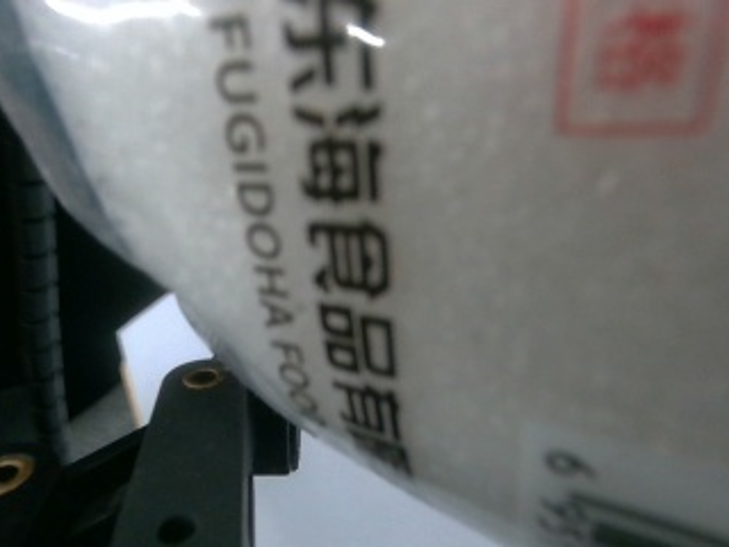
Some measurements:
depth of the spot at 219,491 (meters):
0.065
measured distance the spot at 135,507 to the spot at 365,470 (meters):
0.192
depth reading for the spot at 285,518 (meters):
0.240
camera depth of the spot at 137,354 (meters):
0.381
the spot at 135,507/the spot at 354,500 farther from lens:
spot at 354,500
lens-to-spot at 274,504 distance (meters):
0.247
